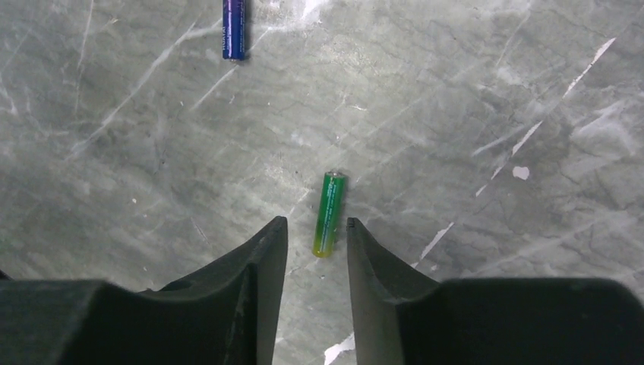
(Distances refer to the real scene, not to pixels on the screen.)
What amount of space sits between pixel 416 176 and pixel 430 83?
1.70 inches

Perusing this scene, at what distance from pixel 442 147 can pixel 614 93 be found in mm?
70

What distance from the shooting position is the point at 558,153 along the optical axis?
0.467 ft

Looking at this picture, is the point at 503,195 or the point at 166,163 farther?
the point at 166,163

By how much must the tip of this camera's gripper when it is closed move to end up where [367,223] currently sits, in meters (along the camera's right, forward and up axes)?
(0.026, 0.019, -0.003)

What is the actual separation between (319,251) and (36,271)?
0.209 m

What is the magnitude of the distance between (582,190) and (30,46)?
0.973 ft

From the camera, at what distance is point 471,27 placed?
13.9 cm

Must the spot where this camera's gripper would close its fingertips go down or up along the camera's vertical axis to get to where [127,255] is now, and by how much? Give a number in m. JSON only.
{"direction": "down", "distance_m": 0.028}

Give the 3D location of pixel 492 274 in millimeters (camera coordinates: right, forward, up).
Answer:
(80, 160, -45)

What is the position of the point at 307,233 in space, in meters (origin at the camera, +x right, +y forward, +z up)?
(-0.011, 0.176, -0.028)

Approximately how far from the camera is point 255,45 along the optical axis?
15.9 cm

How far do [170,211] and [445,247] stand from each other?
15.4cm

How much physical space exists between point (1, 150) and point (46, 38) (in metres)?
0.083

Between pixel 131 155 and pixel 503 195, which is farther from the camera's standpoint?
pixel 131 155

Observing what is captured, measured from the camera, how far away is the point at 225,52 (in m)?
0.156

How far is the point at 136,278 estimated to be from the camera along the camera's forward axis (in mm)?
209

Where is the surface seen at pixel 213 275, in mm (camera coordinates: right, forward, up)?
(-28, 80, -23)

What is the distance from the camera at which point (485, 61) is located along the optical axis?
0.140 metres

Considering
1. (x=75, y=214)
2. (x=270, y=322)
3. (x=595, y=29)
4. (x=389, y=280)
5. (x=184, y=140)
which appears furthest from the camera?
(x=75, y=214)

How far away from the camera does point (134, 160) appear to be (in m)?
0.189

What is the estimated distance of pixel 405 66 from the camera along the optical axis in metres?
0.147

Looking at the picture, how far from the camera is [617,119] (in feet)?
0.443

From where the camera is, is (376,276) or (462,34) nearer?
(376,276)

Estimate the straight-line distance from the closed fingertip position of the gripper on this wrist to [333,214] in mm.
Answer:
16

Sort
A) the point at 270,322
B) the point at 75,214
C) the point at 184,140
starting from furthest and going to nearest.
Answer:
the point at 75,214 → the point at 184,140 → the point at 270,322

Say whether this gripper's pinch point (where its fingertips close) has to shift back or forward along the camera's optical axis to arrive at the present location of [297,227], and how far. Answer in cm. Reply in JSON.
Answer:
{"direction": "forward", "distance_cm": 2.7}
